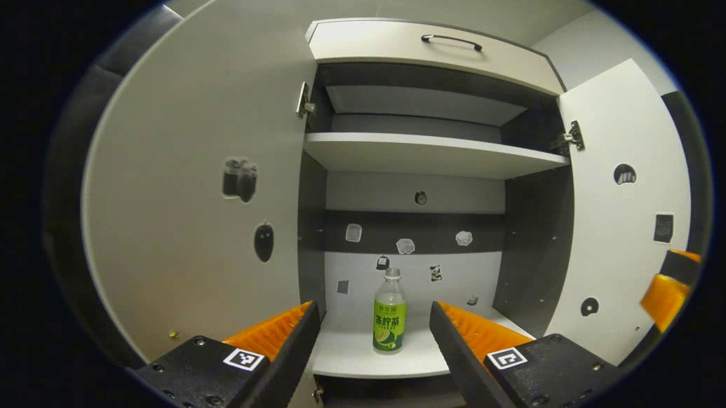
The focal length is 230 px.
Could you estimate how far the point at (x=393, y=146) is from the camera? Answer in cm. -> about 31.9 centimeters
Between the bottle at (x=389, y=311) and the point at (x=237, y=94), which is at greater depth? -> the bottle at (x=389, y=311)
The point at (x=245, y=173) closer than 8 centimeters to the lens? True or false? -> false
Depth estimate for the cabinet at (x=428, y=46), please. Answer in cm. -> about 27.4 centimeters
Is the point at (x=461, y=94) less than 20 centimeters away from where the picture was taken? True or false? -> false
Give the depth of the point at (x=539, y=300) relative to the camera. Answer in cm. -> about 31.5 centimeters
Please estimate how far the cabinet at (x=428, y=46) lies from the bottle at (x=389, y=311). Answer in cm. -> about 52.0 centimeters
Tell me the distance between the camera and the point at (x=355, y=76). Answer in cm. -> about 33.2 centimeters
